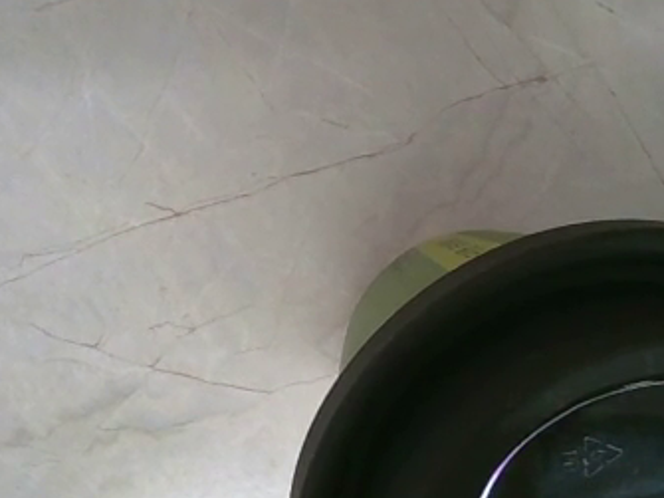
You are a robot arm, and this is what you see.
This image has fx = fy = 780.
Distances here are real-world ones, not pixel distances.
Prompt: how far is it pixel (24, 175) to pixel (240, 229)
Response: 0.052 m

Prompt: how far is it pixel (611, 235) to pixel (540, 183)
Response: 0.114 m

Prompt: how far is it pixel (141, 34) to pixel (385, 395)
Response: 0.131 m

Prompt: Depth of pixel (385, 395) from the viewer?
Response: 0.090 m

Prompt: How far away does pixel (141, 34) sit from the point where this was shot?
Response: 0.191 m

